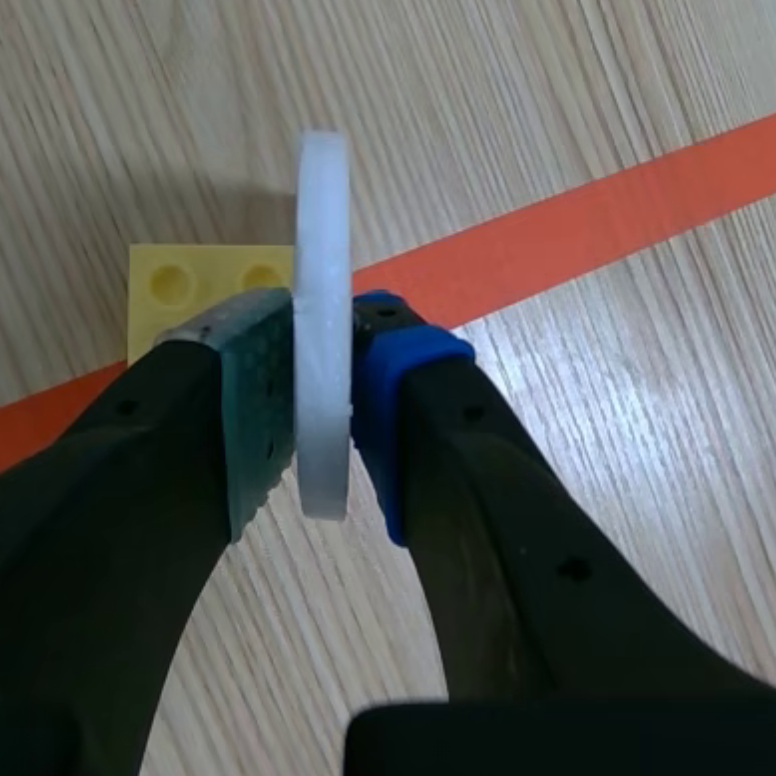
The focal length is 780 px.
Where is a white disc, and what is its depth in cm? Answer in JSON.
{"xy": [324, 308], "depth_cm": 9.2}
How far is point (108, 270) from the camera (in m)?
0.16
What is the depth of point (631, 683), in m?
0.05
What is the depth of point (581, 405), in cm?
19.4
